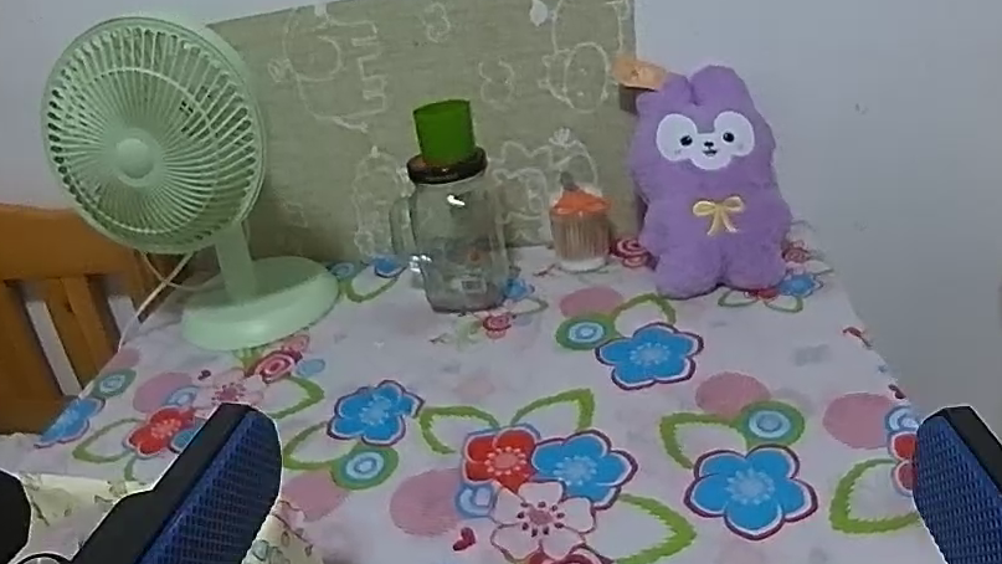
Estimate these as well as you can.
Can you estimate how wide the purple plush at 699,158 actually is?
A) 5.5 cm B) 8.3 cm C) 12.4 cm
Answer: C
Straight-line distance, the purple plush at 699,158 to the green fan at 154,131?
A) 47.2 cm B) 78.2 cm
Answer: A
